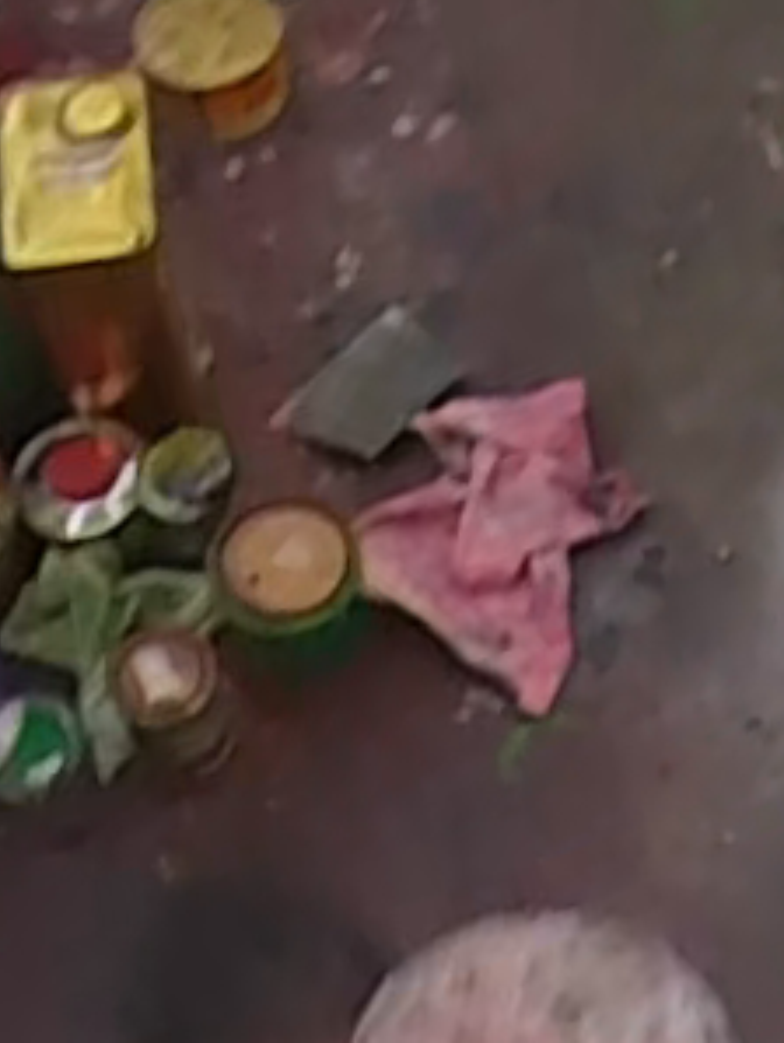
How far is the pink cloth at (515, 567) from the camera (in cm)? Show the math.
Edges: (585, 383), (437, 637)
Actual size ≈ 22.0 cm
Size in pixels = √((585 - 437)² + (637 - 383)²) = 294 px
Focal length ≈ 1960 px
Distance from the camera = focal length × actual size / size in pixels = 1960 × 22.0 / 294 = 146.7 cm
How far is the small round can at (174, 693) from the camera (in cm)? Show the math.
Edges: (182, 629), (182, 769)
Actual size ≈ 9.5 cm
Size in pixels = 769 - 629 = 140 px
Distance from the camera = focal length × actual size / size in pixels = 1960 × 9.5 / 140 = 133.0 cm
